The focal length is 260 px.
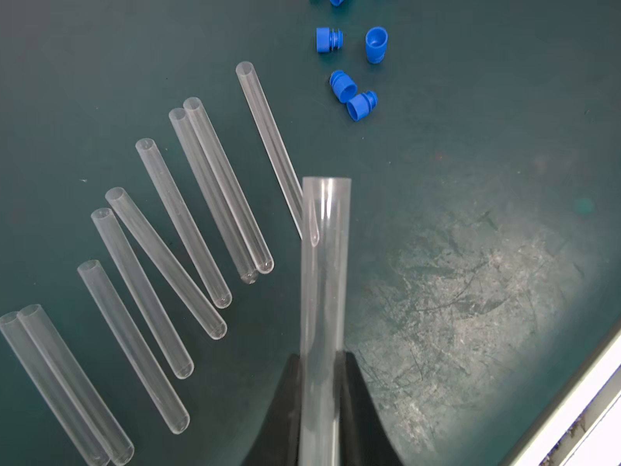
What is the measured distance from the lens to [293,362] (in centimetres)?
8.9

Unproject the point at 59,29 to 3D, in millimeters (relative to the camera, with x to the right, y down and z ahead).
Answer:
(-251, -191, 266)

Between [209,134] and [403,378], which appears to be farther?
[209,134]

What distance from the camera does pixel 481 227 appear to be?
174 millimetres

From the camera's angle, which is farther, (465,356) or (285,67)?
(285,67)

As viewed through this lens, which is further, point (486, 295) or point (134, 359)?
point (134, 359)

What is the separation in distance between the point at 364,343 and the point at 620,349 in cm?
15.5

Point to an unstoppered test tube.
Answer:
[323, 263]

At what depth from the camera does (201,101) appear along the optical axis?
226mm

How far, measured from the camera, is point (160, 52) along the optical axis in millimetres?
239

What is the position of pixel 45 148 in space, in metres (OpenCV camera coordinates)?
(-0.251, -0.075, 0.255)

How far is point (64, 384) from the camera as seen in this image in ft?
0.74

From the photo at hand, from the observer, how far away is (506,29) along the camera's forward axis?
0.18m

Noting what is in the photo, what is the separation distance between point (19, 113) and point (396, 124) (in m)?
0.36

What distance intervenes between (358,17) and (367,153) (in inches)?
4.21

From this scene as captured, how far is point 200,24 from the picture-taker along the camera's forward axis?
0.23 m

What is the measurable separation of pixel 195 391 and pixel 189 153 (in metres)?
0.18

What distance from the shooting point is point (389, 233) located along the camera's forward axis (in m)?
0.19
